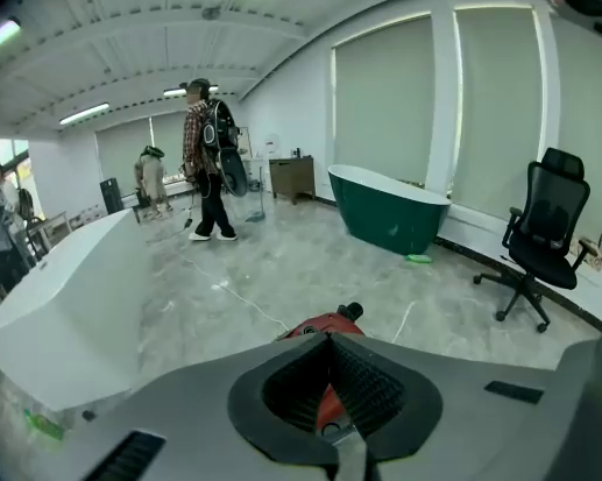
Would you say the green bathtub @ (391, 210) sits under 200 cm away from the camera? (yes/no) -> yes
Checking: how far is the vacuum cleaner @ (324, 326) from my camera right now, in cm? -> That's 40.4 cm.
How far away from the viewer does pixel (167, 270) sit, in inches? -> Maybe 56.7 in.
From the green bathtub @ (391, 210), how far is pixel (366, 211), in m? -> approx 0.255 m
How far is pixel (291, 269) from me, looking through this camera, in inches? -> Maybe 54.0 in.
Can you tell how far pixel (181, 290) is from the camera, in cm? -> Depth: 120.4 cm.
